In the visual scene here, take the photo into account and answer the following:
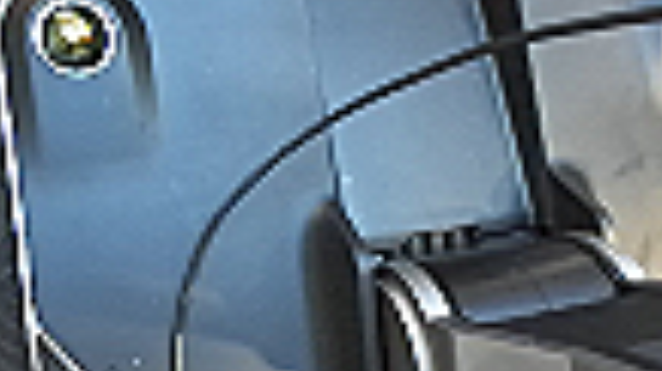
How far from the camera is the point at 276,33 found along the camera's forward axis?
0.41 m

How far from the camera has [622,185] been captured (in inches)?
19.76

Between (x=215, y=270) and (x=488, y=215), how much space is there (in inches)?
9.60

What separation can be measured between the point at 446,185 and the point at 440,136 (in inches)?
1.64

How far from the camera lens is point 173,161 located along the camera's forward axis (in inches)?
14.70

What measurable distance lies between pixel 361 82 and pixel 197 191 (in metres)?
0.16

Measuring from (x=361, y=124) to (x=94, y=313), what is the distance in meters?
0.25

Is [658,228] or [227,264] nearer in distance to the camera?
[227,264]

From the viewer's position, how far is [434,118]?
18.79 inches

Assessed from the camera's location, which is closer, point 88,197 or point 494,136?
point 88,197

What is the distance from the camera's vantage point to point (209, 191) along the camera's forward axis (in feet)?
1.25

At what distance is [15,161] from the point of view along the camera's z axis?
34.1cm

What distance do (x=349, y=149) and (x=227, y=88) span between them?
4.33 inches

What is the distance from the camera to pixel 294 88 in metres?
0.41

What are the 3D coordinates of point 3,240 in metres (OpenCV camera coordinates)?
(-0.397, 0.065, 0.623)

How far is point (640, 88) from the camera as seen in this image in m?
0.52

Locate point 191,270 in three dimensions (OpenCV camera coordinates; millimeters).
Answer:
(-97, 59, 368)

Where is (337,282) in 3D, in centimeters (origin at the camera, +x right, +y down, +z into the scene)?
(0.4, 7.1, 39.5)

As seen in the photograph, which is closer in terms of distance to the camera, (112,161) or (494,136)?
(112,161)

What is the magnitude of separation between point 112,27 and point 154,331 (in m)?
0.21

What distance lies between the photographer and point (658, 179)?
1.700 feet
